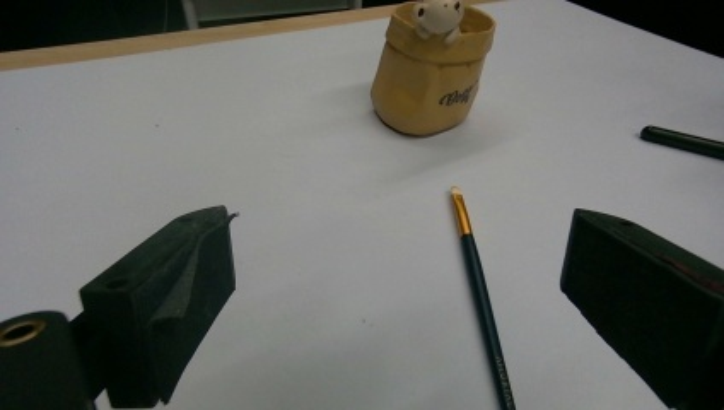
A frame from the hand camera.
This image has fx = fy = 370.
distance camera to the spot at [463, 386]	6.3 in
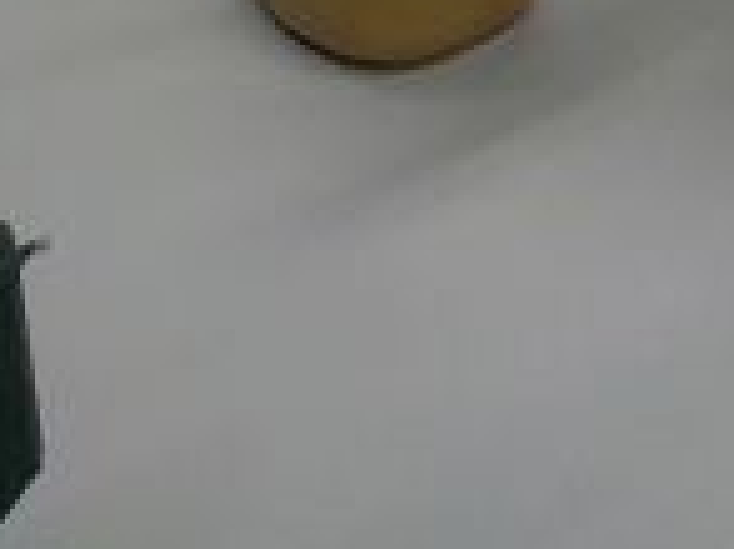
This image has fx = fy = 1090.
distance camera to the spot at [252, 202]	9.3 in
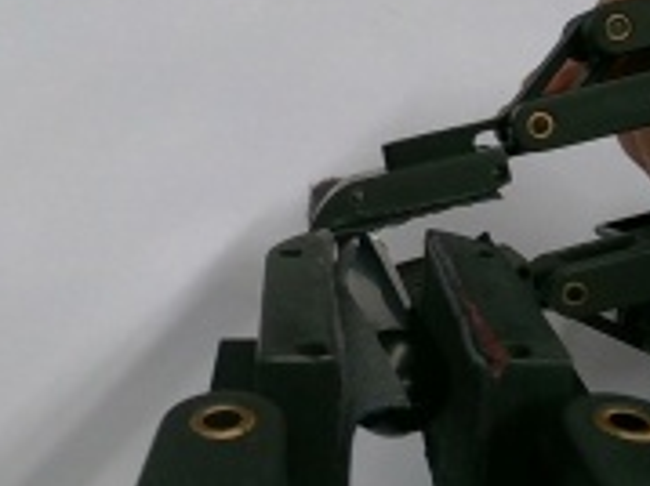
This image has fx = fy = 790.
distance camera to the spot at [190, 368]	8.5 in
